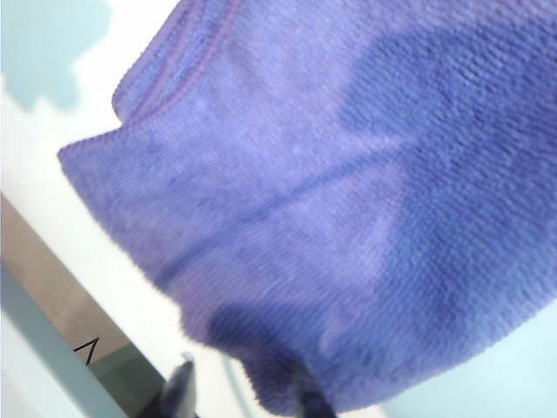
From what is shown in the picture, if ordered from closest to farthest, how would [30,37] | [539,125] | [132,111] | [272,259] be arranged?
[539,125], [272,259], [132,111], [30,37]

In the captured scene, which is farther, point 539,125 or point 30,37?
point 30,37

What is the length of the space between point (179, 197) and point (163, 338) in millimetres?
82

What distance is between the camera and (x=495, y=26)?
4.11 inches

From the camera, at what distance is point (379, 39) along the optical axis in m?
0.118

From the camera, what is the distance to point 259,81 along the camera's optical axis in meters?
0.132

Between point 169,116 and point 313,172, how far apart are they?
57 millimetres

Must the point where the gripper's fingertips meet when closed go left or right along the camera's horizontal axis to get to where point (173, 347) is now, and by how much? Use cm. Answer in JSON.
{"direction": "left", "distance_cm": 4.2}

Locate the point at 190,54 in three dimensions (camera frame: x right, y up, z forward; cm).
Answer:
(-3.3, 5.4, 14.0)

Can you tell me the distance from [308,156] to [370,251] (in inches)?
1.47

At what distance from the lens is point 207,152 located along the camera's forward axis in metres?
0.141

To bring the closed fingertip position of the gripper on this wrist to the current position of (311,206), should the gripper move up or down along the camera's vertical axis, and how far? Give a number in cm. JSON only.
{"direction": "up", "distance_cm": 3.7}

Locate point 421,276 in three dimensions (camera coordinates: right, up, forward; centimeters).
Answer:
(3.9, -1.9, 11.2)

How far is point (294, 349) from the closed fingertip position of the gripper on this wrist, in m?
0.021

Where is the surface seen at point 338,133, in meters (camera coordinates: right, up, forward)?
(0.017, 0.024, 0.127)

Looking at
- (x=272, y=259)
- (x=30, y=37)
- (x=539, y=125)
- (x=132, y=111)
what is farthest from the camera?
(x=30, y=37)

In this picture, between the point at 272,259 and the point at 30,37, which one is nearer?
the point at 272,259

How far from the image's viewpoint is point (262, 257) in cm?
12.4

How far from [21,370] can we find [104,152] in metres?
0.176

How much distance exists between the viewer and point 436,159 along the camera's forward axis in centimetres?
11.5

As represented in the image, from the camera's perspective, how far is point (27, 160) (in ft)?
0.650

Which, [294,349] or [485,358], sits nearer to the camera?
[294,349]

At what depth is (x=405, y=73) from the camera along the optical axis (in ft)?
0.381

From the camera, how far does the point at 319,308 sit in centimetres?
11.5

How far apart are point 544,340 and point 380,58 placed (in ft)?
0.335

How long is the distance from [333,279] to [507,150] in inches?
2.31

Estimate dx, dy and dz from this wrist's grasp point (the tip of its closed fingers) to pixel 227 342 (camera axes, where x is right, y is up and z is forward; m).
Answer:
(-0.008, -0.003, 0.023)
